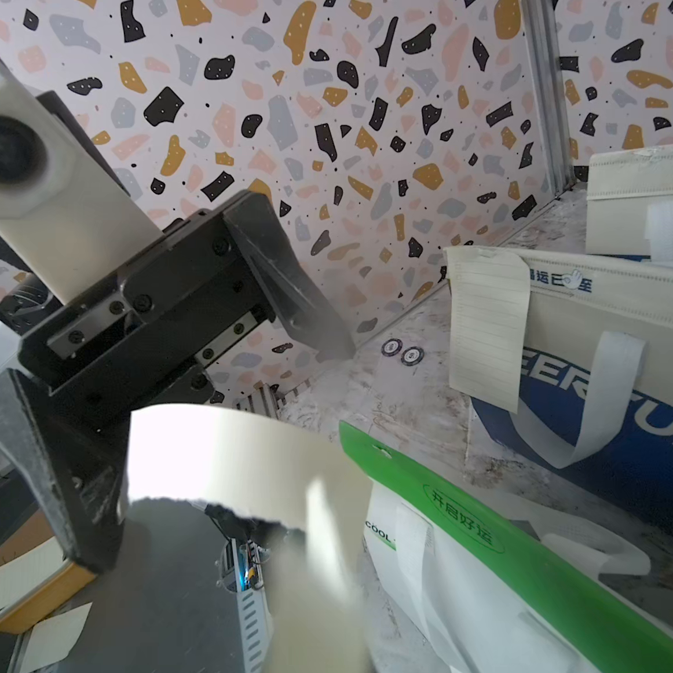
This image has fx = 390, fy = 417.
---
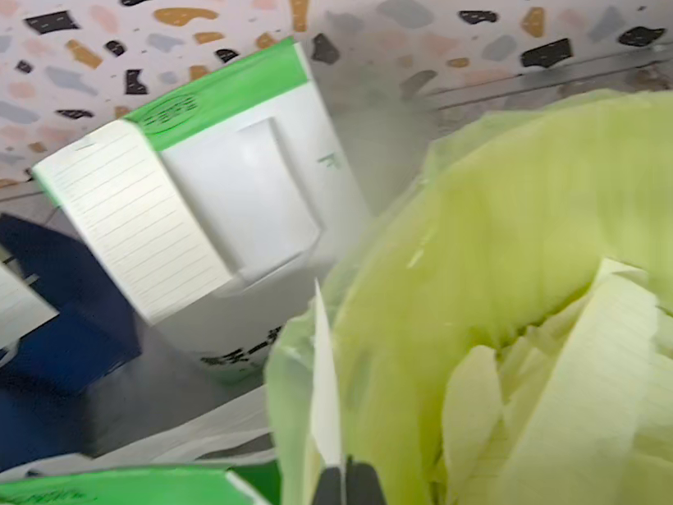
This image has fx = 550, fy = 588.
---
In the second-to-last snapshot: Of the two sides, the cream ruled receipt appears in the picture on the right.
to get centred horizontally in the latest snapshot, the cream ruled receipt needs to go right.
